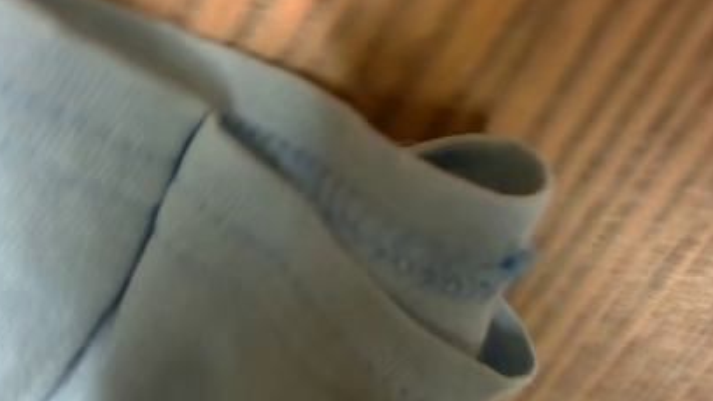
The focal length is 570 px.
Q: From this vantage point, how far off is the spot at (524, 352)? Tell me briefly.
A: Maybe 9.3 cm.
Q: please estimate depth for the spot at (296, 295)
Answer in a sentence.
A: I'd say 8.7 cm.
Q: Say the depth of the spot at (226, 18). Tell me briefly.
A: Roughly 8.4 cm.
Q: What is the distance between the camera and the spot at (323, 396)? Tell me briefly.
A: Looks like 8.8 cm.
Q: How far does the camera sit from the spot at (214, 107)? Answer in a sentence.
A: It's 8.5 cm away.
